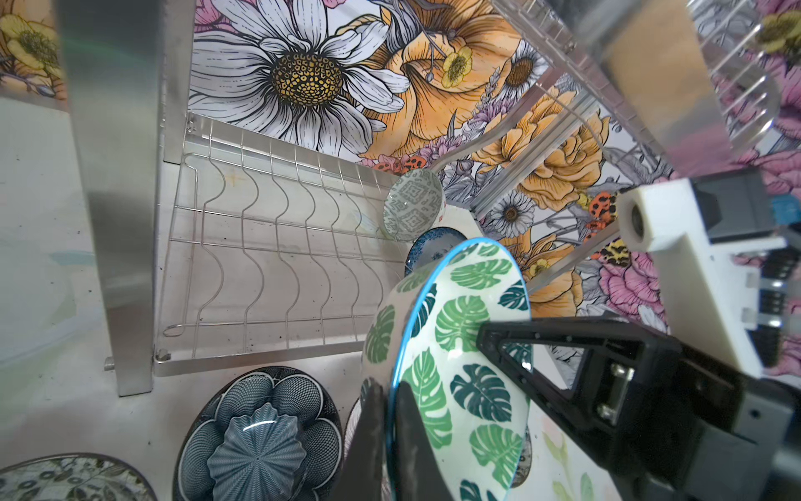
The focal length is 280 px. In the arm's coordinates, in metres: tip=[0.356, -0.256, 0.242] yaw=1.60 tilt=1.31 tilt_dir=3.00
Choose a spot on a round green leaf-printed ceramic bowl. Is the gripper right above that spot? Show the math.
Round green leaf-printed ceramic bowl: pixel (463, 291)
Going straight down, the gripper lands at: (245, 490)
Offset right in the image ≈ 0.059 m
Offset up in the image ≈ 0.070 m
Image right, in the arm's axes = (cos(yaw), sin(yaw)) = (cos(1.60), sin(1.60)) = (-0.029, 1.000)
Image up, in the arm's axes = (-sin(yaw), cos(yaw)) = (-1.000, -0.029)
Move = offset right · image right + offset up · image up = 0.059 · (-0.029, 1.000) + 0.070 · (-1.000, -0.029) = (-0.072, 0.057) m
Goal = tip + move = (0.356, -0.256) + (-0.072, 0.057) = (0.284, -0.199) m
Distance to move = √((-0.072)² + 0.057²) = 0.092 m
Lined up (within 0.02 m)? 0.092 ≥ 0.02, so no
